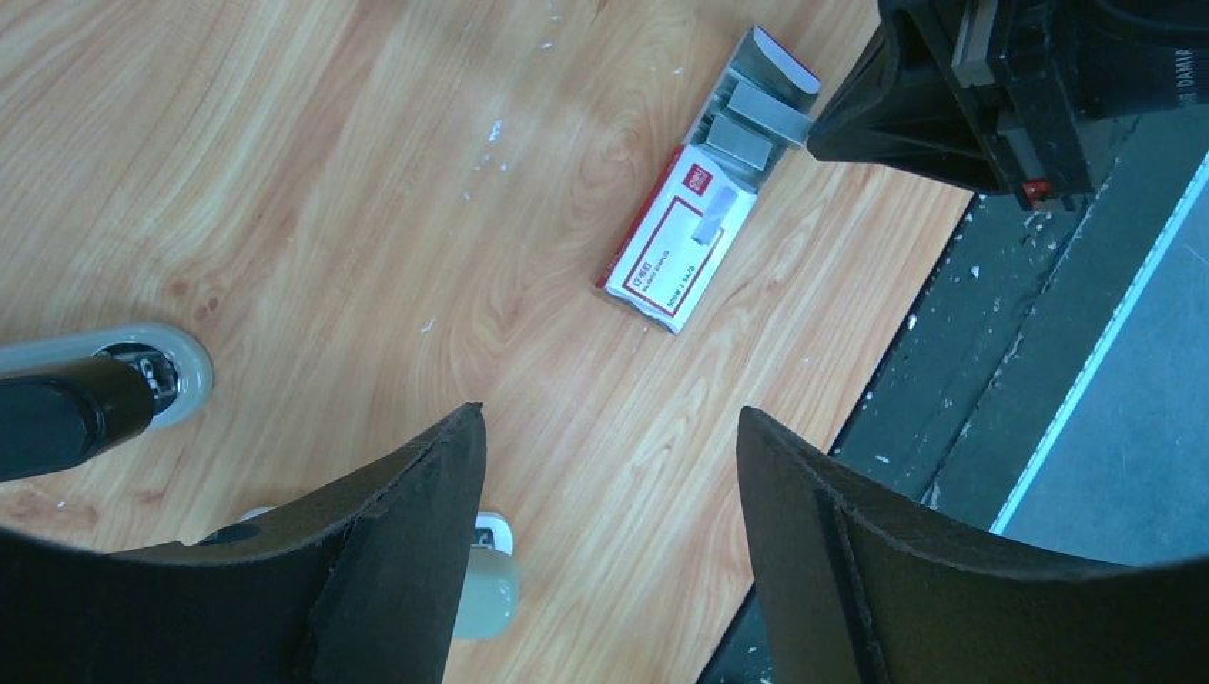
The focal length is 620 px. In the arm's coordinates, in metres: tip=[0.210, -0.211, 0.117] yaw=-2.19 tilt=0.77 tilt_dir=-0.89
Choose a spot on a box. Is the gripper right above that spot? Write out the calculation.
Box: at (753, 121)
Spot straight below the gripper: (543, 348)
Offset right in the picture ≈ 0.086 m
Offset up in the picture ≈ 0.093 m
Picture right, in the arm's axes = (cos(yaw), sin(yaw)) = (cos(-2.19), sin(-2.19)) = (-0.580, -0.814)
Picture up, in the arm's axes = (-sin(yaw), cos(yaw)) = (0.814, -0.580)
Move = offset right × picture right + offset up × picture up = 0.086 × (-0.580, -0.814) + 0.093 × (0.814, -0.580) = (0.026, -0.124) m
Goal = tip + move = (0.210, -0.211) + (0.026, -0.124) = (0.236, -0.335) m
Distance to move = √(0.026² + (-0.124)²) = 0.127 m
Lined up (within 0.02 m)? 0.127 ≥ 0.02, so no
